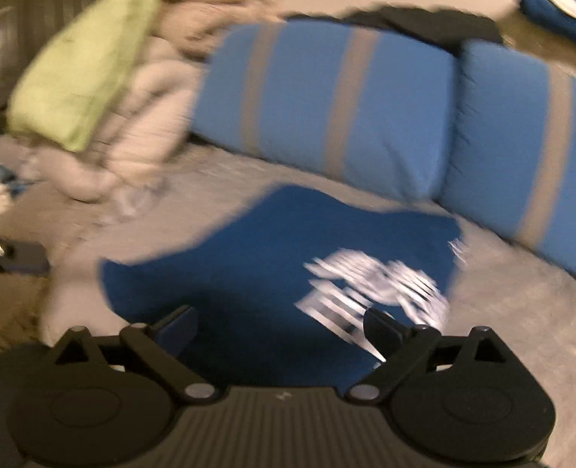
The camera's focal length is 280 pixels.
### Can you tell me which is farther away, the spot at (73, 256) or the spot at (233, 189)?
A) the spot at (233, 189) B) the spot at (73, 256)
A

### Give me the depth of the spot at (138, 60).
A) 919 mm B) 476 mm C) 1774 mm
B

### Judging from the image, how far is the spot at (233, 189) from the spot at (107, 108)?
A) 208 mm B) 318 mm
B

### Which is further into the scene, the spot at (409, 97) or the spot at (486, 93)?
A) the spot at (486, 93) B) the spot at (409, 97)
B

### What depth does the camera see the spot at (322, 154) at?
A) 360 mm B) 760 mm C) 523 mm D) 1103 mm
C

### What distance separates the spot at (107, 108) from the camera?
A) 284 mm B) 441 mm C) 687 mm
B

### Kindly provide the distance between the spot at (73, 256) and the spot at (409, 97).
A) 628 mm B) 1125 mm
A

